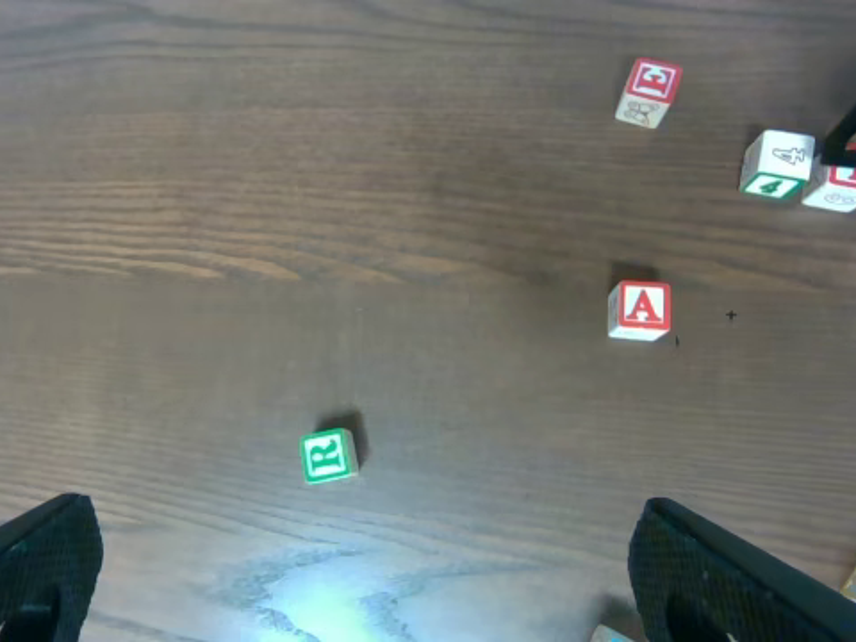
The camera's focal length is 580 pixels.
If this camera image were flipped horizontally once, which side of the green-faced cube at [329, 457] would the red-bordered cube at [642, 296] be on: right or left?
left
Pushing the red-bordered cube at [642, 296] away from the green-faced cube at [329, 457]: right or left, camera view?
right
